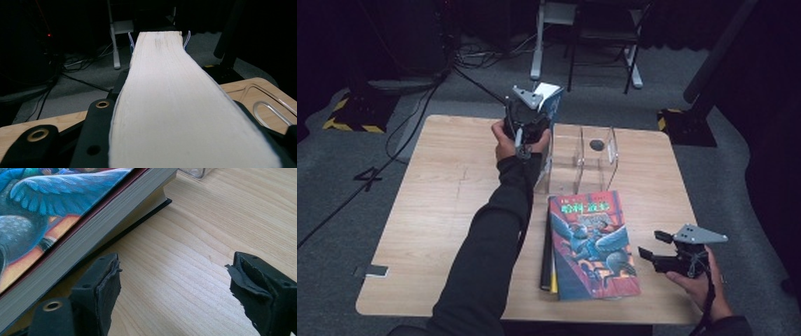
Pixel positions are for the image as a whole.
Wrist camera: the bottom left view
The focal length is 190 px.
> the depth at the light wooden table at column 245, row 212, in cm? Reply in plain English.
The light wooden table at column 245, row 212 sits 20.5cm from the camera.
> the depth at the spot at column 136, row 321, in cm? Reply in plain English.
The spot at column 136, row 321 sits 14.6cm from the camera.
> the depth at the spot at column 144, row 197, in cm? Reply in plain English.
The spot at column 144, row 197 sits 14.2cm from the camera.
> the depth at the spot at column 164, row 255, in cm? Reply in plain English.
The spot at column 164, row 255 sits 18.0cm from the camera.
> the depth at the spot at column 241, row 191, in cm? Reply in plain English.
The spot at column 241, row 191 sits 22.6cm from the camera.
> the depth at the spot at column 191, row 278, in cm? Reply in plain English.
The spot at column 191, row 278 sits 16.4cm from the camera.
